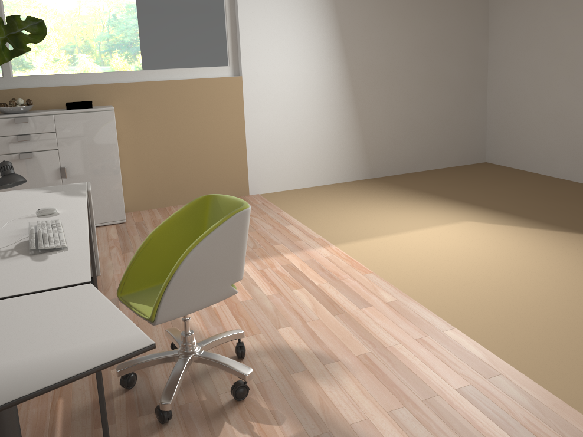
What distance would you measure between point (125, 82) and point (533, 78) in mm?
4548

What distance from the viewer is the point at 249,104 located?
547 cm

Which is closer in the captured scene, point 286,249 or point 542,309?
point 542,309

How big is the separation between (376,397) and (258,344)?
707mm

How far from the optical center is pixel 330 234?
437cm

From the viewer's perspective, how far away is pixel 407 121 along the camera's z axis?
20.6ft

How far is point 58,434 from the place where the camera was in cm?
220

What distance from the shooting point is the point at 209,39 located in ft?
17.2

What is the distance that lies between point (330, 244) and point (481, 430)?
2.16 meters

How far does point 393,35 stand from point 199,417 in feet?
16.2

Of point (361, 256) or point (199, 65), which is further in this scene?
point (199, 65)

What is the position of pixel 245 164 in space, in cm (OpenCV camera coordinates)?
(-51, -59, 563)

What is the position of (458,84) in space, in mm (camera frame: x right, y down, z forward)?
(2116, -1686, 6409)

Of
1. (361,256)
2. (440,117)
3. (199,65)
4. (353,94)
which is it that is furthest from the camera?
(440,117)

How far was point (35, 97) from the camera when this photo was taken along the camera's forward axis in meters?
4.70

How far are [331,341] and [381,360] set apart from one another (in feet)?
0.97

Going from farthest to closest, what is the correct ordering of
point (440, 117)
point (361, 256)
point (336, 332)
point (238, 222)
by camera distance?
point (440, 117), point (361, 256), point (336, 332), point (238, 222)

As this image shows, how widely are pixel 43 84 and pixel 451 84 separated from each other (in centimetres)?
465

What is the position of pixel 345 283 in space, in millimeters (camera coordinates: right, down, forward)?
(348, 416, 3424)

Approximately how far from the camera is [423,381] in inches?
94.9

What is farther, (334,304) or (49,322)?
(334,304)

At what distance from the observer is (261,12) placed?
5.25m

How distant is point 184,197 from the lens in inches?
216
